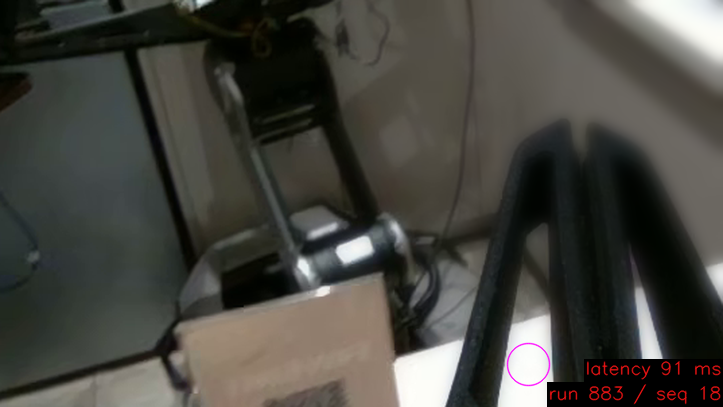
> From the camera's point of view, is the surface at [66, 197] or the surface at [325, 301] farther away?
the surface at [66, 197]
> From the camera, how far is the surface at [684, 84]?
around 1.08 m
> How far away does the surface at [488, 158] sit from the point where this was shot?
around 1.90 m
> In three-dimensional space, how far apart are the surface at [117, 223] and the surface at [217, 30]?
around 0.60 m
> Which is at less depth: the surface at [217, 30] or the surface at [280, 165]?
the surface at [217, 30]
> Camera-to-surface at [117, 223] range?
around 1.77 m
